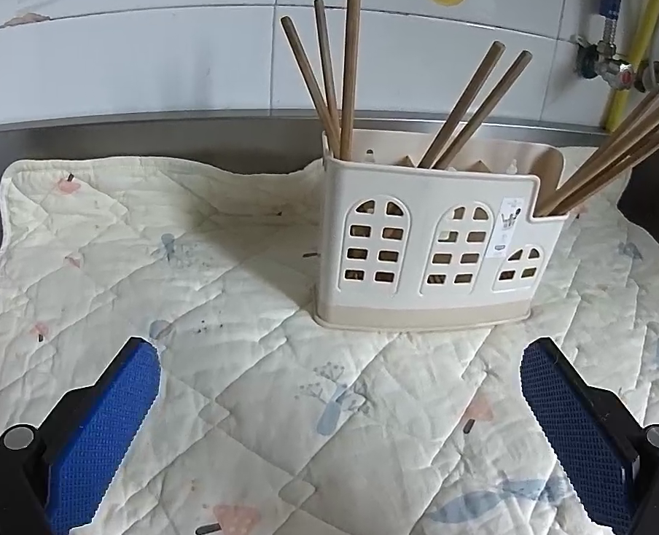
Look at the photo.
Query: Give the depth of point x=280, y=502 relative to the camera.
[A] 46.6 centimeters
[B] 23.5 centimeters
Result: [B]
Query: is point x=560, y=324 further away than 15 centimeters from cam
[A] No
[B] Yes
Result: [B]
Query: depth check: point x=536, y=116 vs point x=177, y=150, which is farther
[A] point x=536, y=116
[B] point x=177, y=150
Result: [A]
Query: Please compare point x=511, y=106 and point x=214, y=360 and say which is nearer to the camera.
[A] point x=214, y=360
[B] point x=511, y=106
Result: [A]
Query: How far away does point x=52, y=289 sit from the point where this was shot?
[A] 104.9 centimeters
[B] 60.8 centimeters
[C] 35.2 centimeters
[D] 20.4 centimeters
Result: [C]
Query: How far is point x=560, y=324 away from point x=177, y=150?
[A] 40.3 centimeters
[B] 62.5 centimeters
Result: [A]
